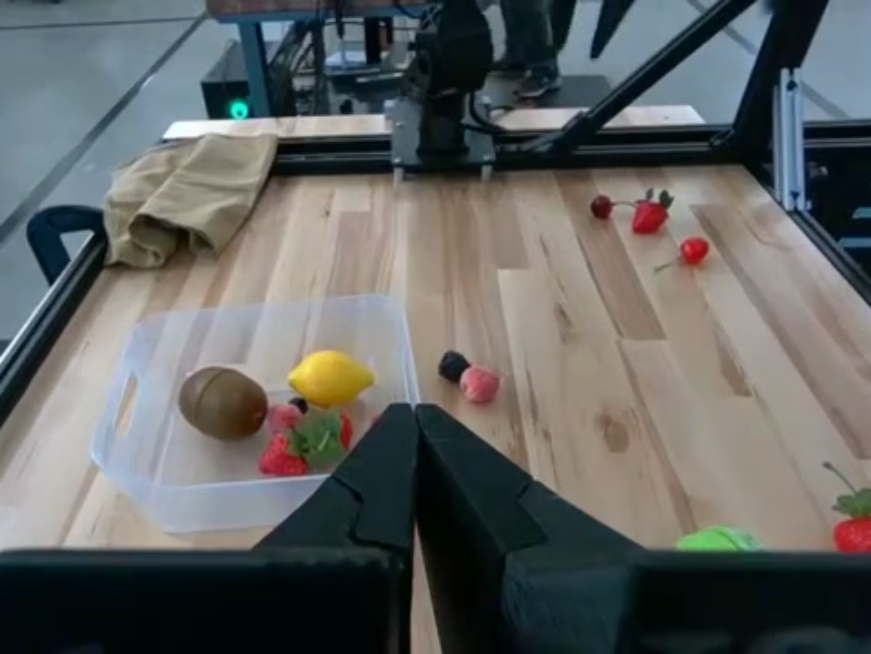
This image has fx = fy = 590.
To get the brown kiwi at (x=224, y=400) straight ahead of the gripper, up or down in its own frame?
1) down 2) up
1
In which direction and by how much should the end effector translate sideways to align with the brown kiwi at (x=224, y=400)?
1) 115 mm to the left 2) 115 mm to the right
1
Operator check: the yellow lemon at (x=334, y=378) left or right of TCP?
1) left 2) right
1
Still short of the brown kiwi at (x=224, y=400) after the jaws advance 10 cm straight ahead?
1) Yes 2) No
1
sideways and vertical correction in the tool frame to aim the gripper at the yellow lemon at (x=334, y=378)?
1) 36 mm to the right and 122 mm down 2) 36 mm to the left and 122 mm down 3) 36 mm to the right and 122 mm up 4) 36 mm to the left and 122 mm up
2
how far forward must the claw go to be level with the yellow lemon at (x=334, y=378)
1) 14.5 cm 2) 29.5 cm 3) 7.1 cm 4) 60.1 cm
2
